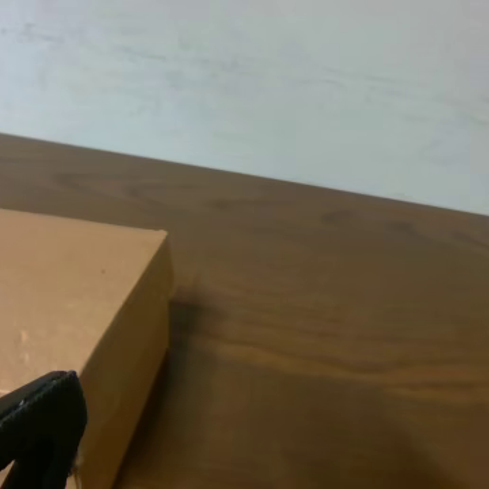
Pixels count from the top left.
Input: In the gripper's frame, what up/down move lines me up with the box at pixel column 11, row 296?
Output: 3.4 centimetres down
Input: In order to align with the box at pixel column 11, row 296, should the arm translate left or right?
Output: Left
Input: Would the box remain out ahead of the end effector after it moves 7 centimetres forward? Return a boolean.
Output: True
